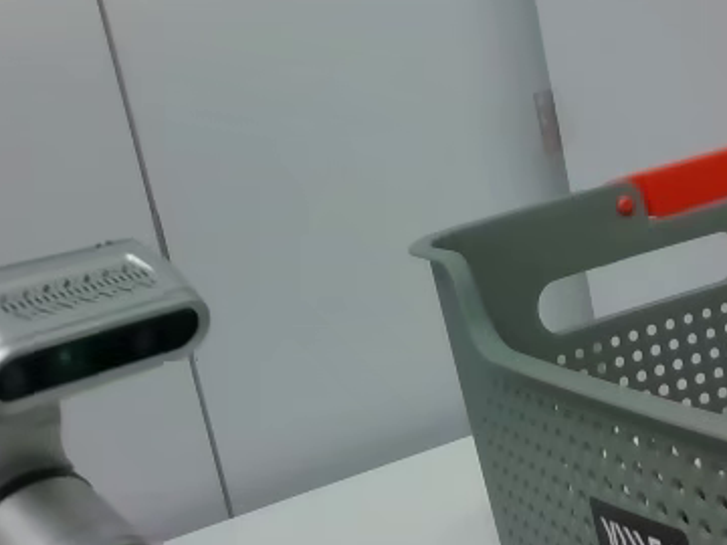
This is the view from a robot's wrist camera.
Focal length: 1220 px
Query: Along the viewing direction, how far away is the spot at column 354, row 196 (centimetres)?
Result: 87.2 cm.
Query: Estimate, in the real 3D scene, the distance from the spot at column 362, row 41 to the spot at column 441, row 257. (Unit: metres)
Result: 0.387 m.
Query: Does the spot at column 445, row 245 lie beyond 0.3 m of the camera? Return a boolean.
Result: True
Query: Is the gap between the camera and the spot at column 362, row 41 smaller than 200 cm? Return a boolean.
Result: True
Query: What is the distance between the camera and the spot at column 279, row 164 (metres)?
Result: 0.850 m.
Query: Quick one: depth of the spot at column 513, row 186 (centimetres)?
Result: 90.9 cm.
